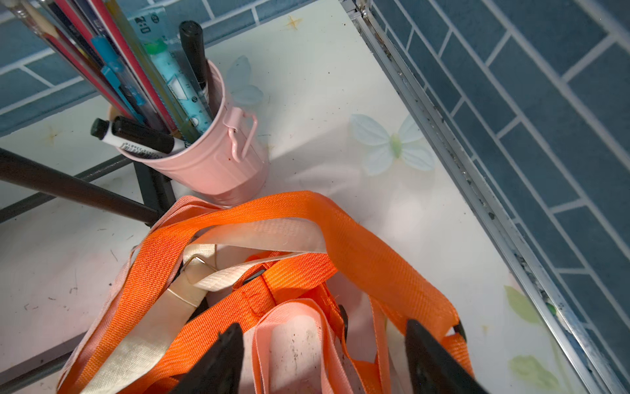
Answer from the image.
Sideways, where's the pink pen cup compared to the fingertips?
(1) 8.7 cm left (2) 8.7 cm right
1
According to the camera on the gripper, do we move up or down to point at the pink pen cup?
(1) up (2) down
1
